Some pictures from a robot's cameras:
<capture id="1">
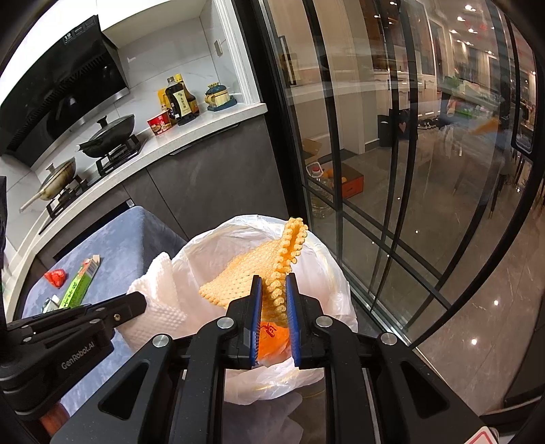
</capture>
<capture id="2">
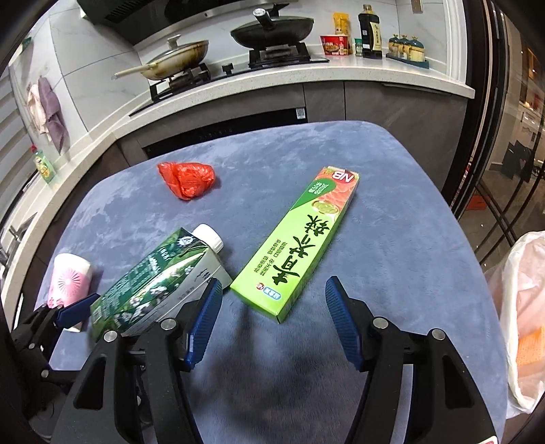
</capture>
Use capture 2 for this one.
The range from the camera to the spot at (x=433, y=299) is 0.128 m.
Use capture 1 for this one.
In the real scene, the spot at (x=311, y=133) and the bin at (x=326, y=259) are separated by 0.555 m, point to point.
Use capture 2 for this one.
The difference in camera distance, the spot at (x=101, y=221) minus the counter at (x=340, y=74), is -0.160 m.
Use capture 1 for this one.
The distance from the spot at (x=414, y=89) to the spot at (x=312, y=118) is 0.392 m.
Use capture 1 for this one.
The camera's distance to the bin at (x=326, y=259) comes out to 0.249 m.
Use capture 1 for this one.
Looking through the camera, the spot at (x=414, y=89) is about 0.255 m away.
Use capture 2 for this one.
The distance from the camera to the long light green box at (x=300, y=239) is 0.153 m.
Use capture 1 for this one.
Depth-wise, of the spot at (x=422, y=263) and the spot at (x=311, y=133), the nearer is the spot at (x=422, y=263).
